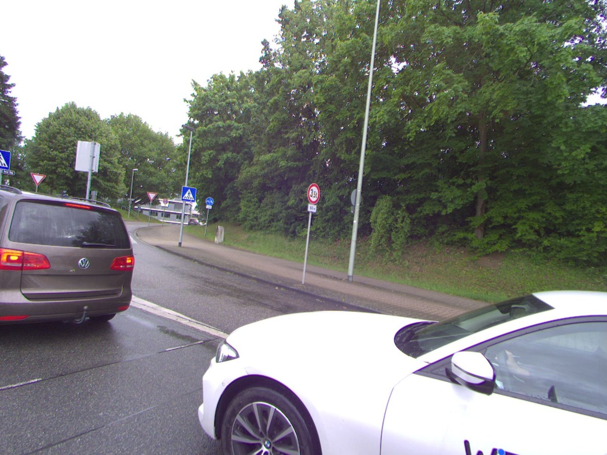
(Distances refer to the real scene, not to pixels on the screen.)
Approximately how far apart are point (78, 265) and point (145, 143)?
240 feet

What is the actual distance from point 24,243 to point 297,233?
19002 millimetres

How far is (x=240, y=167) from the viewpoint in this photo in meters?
33.4

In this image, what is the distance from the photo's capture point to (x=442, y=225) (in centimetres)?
1749

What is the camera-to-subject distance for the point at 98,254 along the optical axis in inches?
169

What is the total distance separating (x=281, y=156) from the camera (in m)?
21.9

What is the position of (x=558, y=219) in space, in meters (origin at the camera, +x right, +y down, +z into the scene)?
(9.78, -0.28, 14.77)

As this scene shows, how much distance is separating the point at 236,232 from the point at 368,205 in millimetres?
13763

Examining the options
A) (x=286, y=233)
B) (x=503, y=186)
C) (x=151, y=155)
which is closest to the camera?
(x=503, y=186)

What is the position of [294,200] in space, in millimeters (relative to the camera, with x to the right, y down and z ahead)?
(-530, -1489, 21909)

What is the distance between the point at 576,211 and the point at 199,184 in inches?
1051

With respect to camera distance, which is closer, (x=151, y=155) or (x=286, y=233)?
(x=286, y=233)

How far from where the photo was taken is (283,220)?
23.2 metres

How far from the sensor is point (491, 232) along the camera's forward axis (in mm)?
16143

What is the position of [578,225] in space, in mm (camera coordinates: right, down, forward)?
(10225, -58, 14309)

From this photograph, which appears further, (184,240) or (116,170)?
(116,170)

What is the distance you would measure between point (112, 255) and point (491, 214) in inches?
589

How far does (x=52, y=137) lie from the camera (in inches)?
1912

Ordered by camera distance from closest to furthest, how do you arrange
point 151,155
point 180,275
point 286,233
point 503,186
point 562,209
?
point 180,275 < point 562,209 < point 503,186 < point 286,233 < point 151,155

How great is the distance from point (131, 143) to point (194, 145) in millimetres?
48969

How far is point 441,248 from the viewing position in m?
17.1

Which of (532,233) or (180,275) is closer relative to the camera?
(180,275)

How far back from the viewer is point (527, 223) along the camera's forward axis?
14.8 meters
